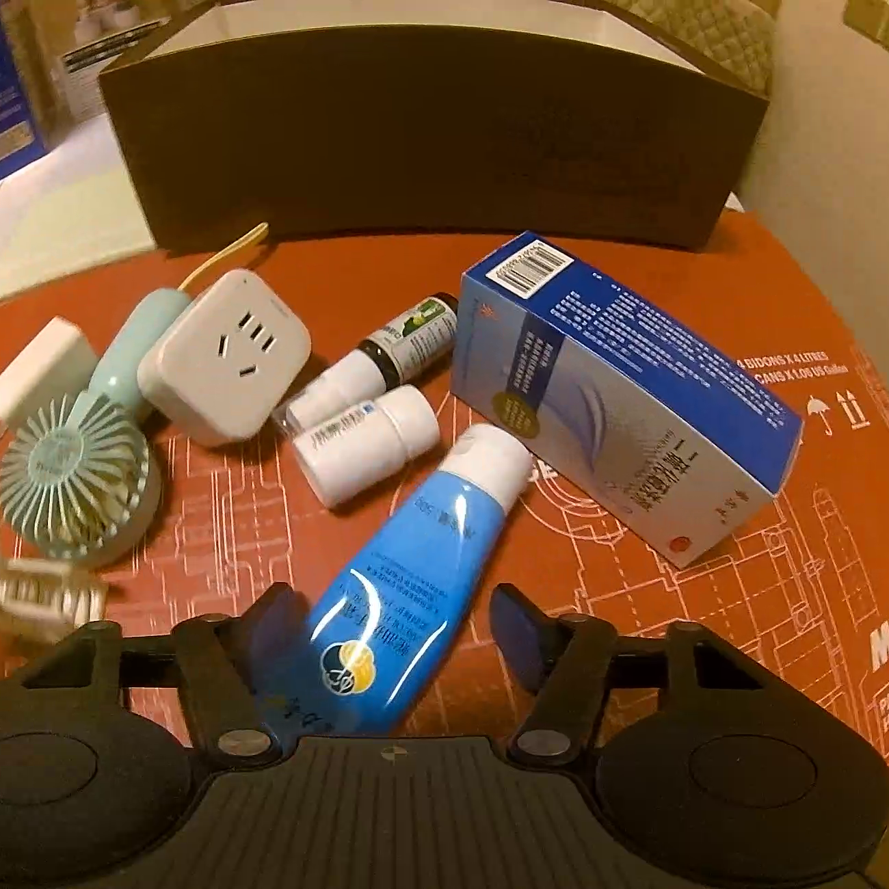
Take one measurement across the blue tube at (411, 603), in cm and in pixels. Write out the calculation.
True span ≈ 3.9 cm
Edge pixels: (356, 555), (453, 639)
Span in the image = √((453 - 356)² + (639 - 555)²) = 128 px
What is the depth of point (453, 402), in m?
0.205
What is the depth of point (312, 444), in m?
0.163
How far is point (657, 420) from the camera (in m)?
0.132
